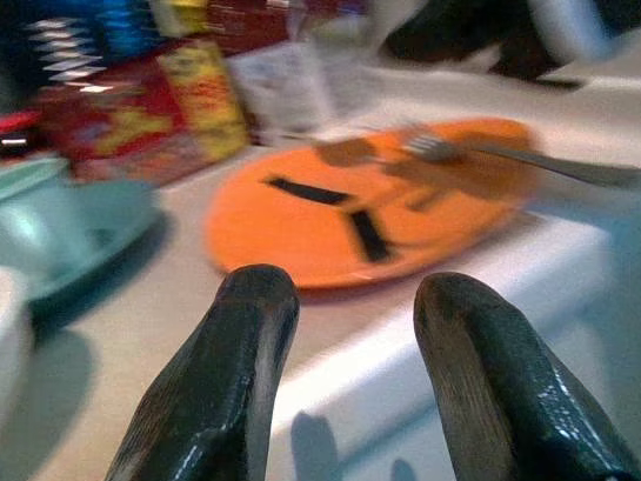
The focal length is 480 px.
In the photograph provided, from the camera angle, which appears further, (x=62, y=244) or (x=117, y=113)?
(x=117, y=113)

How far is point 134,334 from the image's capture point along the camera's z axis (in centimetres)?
26.1

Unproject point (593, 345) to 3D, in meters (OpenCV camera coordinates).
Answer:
(0.171, 0.066, 0.302)

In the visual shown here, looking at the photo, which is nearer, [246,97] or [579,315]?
[579,315]

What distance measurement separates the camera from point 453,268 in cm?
23.7

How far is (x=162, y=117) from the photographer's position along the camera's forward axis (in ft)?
1.508

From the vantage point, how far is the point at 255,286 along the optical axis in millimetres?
87

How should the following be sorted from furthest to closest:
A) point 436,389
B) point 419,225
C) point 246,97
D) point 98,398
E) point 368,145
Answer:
point 246,97 > point 368,145 > point 419,225 > point 98,398 > point 436,389

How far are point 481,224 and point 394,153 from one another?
131 millimetres

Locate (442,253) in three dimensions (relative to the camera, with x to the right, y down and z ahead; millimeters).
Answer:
(60, 7, 237)

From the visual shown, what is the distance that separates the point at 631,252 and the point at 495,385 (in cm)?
23.8

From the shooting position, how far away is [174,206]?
1.388 feet

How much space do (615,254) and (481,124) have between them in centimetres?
13.9

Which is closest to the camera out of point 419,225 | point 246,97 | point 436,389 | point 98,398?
point 436,389

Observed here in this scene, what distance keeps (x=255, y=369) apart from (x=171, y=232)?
0.324m

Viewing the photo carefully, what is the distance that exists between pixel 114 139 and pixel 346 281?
1.055ft

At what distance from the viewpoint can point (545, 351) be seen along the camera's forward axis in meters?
0.068

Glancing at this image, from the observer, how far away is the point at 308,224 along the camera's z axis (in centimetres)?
31.1

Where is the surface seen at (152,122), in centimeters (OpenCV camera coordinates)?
(-16.0, -11.2, 45.7)

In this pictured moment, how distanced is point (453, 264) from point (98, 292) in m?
0.226

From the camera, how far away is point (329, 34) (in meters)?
0.488

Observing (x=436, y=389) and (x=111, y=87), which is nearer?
(x=436, y=389)

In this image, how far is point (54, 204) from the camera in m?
0.295
